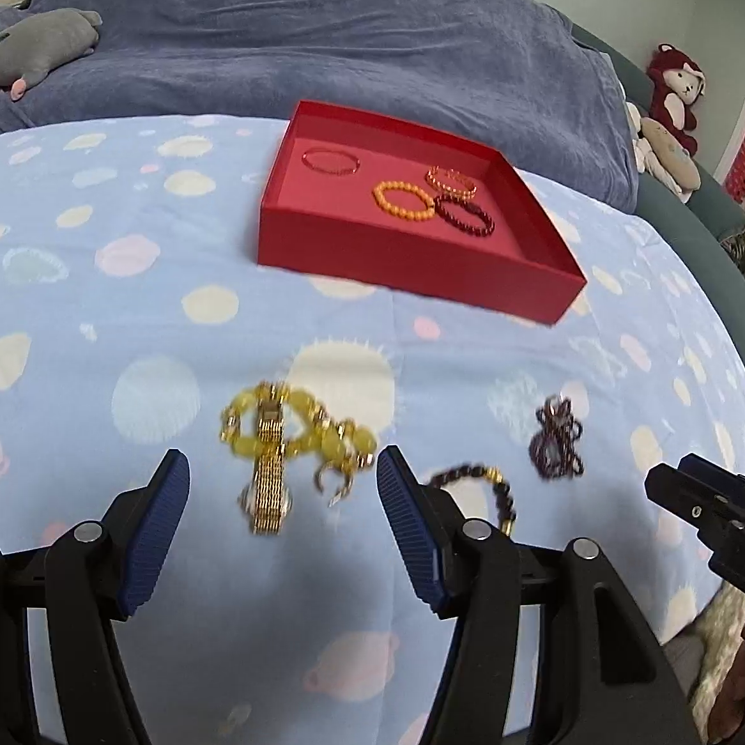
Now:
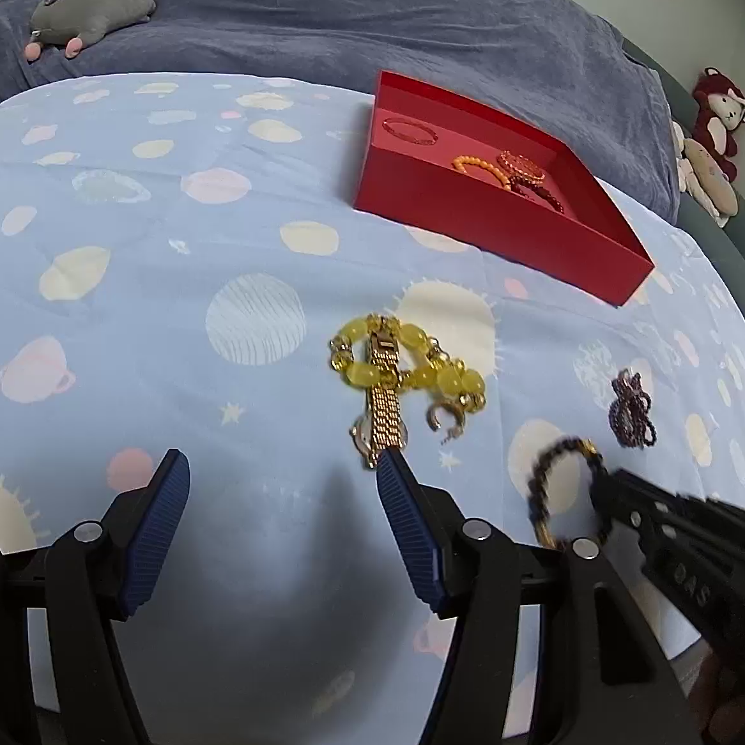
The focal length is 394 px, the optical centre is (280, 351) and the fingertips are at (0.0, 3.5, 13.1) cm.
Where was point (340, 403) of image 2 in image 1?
[230, 473]
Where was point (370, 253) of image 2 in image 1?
[268, 314]
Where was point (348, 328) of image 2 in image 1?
[237, 400]
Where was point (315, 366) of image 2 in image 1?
[207, 440]
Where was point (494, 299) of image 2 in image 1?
[393, 350]
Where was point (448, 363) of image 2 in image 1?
[332, 428]
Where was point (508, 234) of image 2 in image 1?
[420, 271]
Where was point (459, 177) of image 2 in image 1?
[355, 225]
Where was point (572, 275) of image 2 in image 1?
[495, 301]
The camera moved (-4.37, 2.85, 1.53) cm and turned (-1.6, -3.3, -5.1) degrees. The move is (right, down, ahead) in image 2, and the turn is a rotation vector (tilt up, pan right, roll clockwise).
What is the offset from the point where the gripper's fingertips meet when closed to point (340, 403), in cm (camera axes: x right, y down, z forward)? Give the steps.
In image 1: (230, 473)
Lens distortion: small
Corrected for the turn = (230, 473) rotated by (1.6, 3.3, 5.1) degrees = (243, 456)
Shift in x = 243 − 340 = -97 px
Pixels from centre = 243 − 280 = -37 px
Depth = (focal length × move right − pixels from centre × move ahead) / shift = (394 × (-4.37) − (-37) × 1.53) / (-97) = (-1721.78 − (-56.61)) / (-97) = -1665.17 / (-97) = 17.2 cm
Right of the camera = (x − centre x) × depth / focal length = (340 − 280) × 17.2 / 394 = 2.6 cm
Down from the camera = (y − centre y) × depth / focal length = (403 − 351) × 17.2 / 394 = 2.3 cm
From the fingertips = (right, down, depth) − fingertips = (2.6, 2.3, 17.2) − (0.0, 3.5, 13.1) = (2.6, -1.2, 4.1) cm
Is that point where the fingertips would close? no
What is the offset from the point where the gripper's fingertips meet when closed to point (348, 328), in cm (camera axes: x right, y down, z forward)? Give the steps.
In image 1: (237, 400)
Lens distortion: small
Corrected for the turn = (237, 400) rotated by (1.6, 3.3, 5.1) degrees = (256, 386)
Shift in x = 256 − 348 = -92 px
Pixels from centre = 256 − 280 = -24 px
Depth = (focal length × move right − pixels from centre × move ahead) / shift = (394 × (-4.37) − (-24) × 1.53) / (-92) = (-1721.78 − (-36.72)) / (-92) = -1685.06 / (-92) = 18.3 cm
Right of the camera = (x − centre x) × depth / focal length = (348 − 280) × 18.3 / 394 = 3.2 cm
Down from the camera = (y − centre y) × depth / focal length = (328 − 351) × 18.3 / 394 = -1.1 cm
From the fingertips = (right, down, depth) − fingertips = (3.2, -1.1, 18.3) − (0.0, 3.5, 13.1) = (3.2, -4.6, 5.2) cm
Is that point where the fingertips would close? no
